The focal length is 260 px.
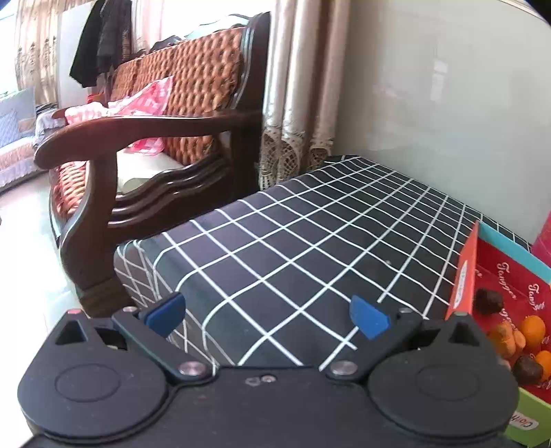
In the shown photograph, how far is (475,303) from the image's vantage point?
20.5cm

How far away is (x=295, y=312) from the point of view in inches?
7.91

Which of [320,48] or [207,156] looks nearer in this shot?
[320,48]

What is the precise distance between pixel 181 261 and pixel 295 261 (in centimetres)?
11.3

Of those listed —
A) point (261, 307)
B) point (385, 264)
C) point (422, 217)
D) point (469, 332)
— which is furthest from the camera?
point (422, 217)

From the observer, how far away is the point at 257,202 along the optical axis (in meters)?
0.34

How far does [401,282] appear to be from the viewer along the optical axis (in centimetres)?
23.7

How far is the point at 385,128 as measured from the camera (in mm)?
539

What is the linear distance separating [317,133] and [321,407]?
613 millimetres

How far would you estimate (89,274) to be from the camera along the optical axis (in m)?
0.49

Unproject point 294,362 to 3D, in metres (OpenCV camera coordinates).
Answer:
(0.017, 0.090, 0.164)

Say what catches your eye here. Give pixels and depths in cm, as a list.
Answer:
- checked black tablecloth [310,241]: 28.3 cm

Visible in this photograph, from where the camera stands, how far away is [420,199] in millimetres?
421

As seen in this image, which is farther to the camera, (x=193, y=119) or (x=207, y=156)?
(x=207, y=156)

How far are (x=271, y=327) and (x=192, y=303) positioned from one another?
0.07 meters

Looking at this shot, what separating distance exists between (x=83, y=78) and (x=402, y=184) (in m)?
2.26

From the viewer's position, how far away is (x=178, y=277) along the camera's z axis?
0.23 metres

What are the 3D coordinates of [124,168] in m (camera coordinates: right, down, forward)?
(-0.404, -0.182, 0.612)
